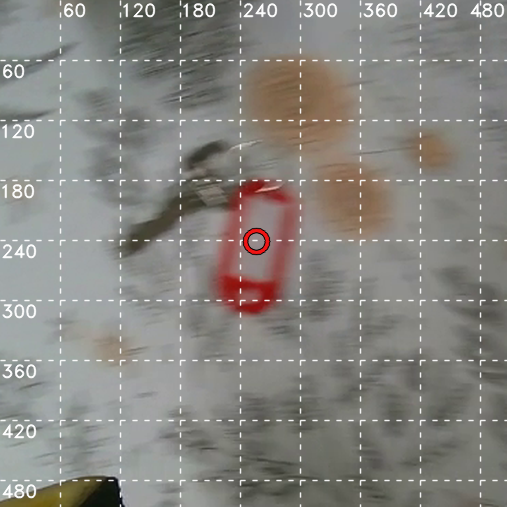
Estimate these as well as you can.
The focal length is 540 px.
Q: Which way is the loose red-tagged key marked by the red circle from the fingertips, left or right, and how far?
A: I need to move sideways to line up with the loose red-tagged key marked by the red circle, and the move is 0.7 inches left.
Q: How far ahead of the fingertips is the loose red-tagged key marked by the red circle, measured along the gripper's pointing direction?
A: Along where the gripper points, the separation between its tips and the loose red-tagged key marked by the red circle is 4.2 inches.
